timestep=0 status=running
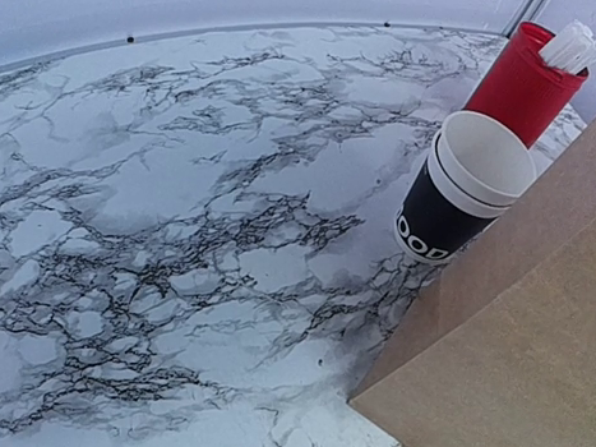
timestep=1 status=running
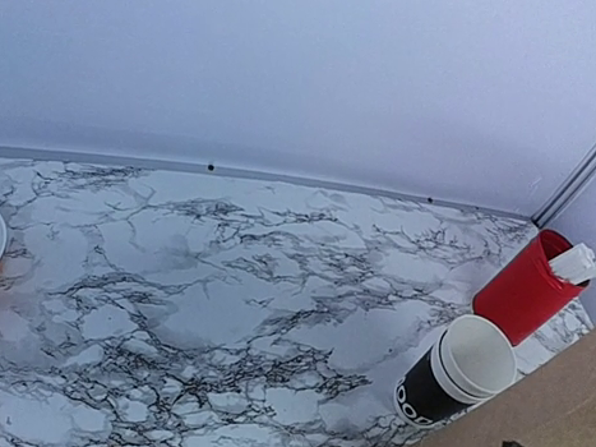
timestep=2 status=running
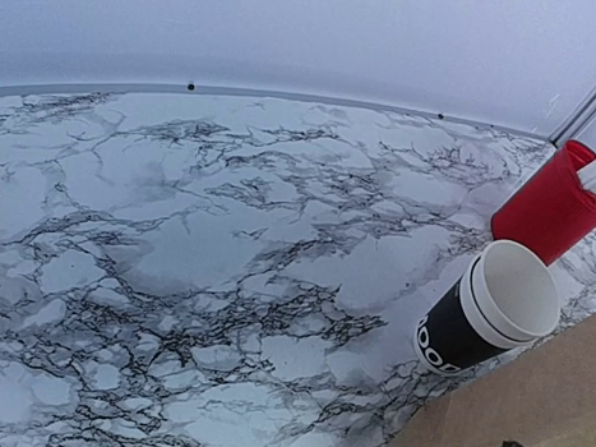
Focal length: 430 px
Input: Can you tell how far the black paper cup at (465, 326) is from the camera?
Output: ~31.6 centimeters
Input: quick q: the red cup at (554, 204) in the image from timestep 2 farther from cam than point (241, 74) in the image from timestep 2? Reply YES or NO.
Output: NO
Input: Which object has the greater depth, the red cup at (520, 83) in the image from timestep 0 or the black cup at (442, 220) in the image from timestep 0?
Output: the red cup
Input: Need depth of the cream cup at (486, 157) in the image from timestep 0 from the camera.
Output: ~33.0 centimeters
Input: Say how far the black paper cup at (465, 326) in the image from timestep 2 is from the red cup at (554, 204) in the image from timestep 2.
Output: ~23.3 centimeters
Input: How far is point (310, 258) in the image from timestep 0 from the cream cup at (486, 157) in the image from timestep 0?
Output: ~17.2 centimeters
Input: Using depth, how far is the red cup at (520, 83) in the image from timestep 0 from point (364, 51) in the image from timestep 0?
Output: ~22.7 centimeters
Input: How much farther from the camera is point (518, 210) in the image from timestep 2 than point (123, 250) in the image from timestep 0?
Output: 16.5 centimeters
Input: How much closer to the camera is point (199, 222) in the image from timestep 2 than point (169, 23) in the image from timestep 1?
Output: 6.9 centimeters
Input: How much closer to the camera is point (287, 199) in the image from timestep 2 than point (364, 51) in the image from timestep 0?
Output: 11.9 centimeters
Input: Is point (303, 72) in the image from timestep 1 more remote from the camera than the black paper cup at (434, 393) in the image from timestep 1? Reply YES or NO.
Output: YES
